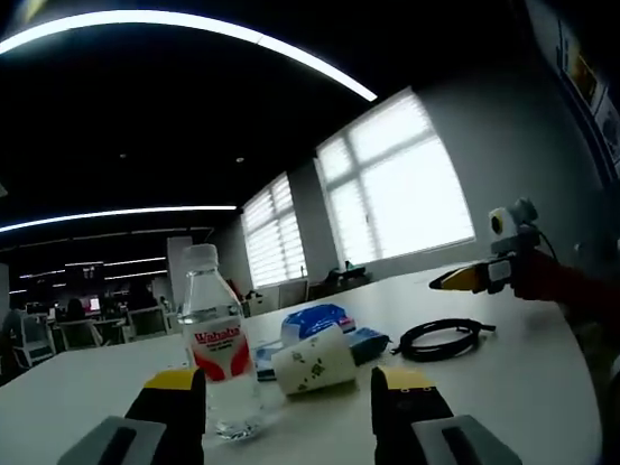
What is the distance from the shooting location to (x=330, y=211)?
3300mm

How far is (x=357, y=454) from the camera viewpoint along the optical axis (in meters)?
0.116

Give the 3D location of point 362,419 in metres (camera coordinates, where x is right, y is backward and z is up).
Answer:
(0.052, -0.164, -0.170)

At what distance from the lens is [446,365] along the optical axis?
0.218 m

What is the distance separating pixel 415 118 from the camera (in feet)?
7.490

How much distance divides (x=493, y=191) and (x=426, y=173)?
0.772 metres

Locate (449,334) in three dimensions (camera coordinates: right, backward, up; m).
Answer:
(0.232, -0.314, -0.160)

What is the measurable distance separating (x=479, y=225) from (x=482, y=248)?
8.50 inches

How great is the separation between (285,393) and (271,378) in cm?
7.4

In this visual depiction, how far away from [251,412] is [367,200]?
2884 millimetres

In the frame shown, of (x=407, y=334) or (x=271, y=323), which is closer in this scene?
(x=407, y=334)

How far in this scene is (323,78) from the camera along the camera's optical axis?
2.341 m

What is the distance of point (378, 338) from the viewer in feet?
1.055

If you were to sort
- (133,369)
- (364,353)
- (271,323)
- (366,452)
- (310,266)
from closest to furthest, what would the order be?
(366,452) → (364,353) → (133,369) → (271,323) → (310,266)

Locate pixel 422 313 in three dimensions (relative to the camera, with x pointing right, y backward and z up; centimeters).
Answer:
(26.9, -49.4, -18.4)

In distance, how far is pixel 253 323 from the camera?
0.841m

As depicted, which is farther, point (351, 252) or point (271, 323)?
point (351, 252)

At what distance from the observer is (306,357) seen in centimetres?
23.9

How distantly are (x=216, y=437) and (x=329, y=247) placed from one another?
3.167 m

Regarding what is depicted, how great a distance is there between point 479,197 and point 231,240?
4863mm

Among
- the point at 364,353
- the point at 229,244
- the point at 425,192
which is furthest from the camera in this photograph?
the point at 229,244

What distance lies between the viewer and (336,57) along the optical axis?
1.927 meters
